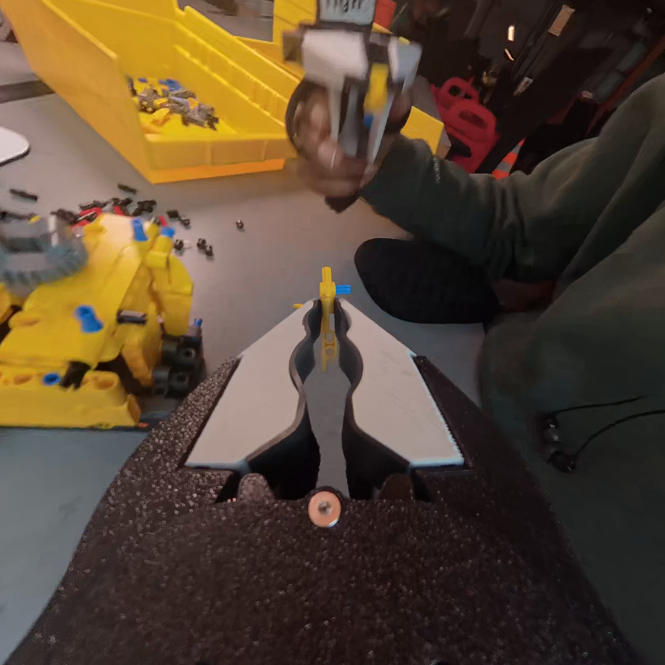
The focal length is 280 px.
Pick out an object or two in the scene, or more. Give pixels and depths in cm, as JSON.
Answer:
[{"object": "thin yellow beam", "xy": [328, 334], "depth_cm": 15.2}]

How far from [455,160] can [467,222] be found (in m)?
0.904

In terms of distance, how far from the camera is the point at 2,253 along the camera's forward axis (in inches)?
3.37

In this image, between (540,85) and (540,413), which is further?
(540,85)

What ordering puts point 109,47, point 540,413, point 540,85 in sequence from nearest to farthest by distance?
point 540,413
point 109,47
point 540,85

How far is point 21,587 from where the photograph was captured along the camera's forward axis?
0.371ft

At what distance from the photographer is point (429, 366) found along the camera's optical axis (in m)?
0.093

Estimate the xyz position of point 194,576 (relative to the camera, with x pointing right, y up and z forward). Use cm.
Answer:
(-2.2, -3.8, 4.4)

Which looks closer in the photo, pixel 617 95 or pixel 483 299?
pixel 483 299

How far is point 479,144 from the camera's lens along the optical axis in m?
0.999

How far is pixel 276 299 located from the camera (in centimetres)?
25.5

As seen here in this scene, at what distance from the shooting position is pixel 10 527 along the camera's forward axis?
0.122 m

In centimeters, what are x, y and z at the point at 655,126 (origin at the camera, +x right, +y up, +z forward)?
(25.0, 15.9, 21.5)

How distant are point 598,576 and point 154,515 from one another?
0.765 feet

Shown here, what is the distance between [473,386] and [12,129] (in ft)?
1.706

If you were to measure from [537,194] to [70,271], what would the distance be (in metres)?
0.387

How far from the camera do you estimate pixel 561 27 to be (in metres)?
3.696

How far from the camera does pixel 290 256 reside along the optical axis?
299 mm
